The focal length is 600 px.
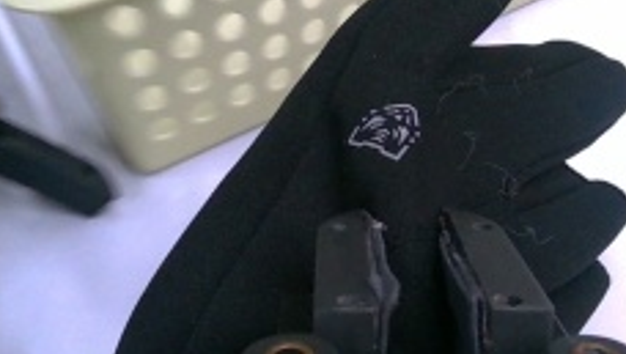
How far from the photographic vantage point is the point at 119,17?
17.1 centimetres

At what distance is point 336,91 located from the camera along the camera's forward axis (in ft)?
0.409

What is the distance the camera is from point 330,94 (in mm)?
126

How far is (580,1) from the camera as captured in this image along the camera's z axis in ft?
0.908

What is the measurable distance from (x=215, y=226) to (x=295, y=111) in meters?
0.030

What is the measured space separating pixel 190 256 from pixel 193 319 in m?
0.013

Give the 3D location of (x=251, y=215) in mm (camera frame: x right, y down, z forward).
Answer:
(-12, 8, 117)

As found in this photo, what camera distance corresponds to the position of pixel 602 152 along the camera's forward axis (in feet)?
0.738

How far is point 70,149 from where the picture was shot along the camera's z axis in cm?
23.6

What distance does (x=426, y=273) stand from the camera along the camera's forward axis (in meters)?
0.111

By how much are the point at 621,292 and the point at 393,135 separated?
0.389 feet

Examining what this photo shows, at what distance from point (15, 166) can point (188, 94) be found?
62 mm

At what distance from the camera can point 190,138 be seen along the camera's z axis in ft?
0.733

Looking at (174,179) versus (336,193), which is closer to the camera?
(336,193)

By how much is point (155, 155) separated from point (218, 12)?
60mm

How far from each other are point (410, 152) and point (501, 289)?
5.0cm

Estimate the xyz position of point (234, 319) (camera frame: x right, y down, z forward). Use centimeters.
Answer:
(-1.4, 2.5, 10.6)

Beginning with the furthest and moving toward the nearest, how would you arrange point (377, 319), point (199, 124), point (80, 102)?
point (80, 102) > point (199, 124) > point (377, 319)

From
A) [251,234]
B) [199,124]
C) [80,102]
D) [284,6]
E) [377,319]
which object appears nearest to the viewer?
[377,319]

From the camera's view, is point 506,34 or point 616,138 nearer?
point 616,138

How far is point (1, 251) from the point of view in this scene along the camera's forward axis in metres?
0.212

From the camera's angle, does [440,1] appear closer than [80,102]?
Yes

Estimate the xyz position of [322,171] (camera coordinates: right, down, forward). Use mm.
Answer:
(2, -1, 124)
